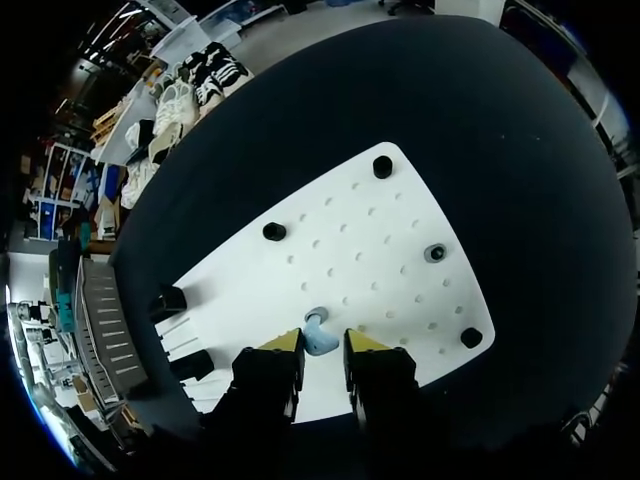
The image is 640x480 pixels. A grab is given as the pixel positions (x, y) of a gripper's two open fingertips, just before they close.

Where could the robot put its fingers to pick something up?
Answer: [[188, 341], [209, 382]]

